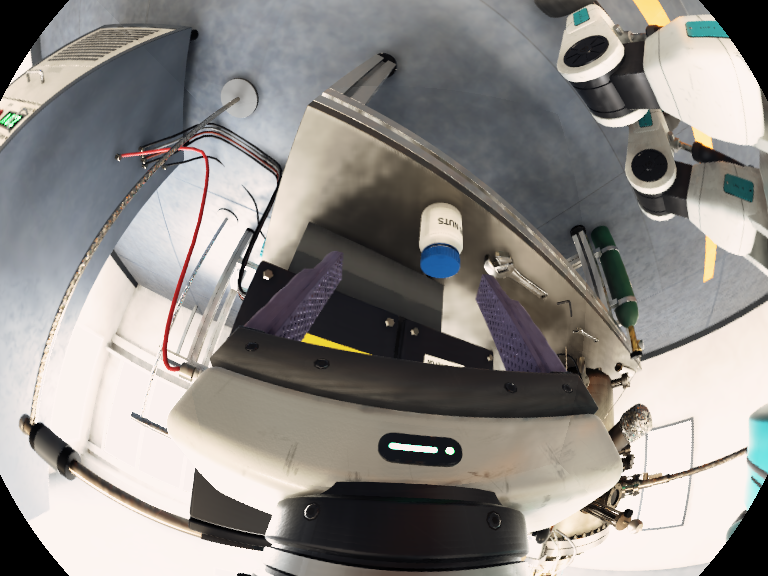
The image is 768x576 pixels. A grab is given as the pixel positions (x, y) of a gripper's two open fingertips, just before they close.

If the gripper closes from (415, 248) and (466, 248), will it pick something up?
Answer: Yes

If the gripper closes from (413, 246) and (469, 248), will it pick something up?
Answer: Yes

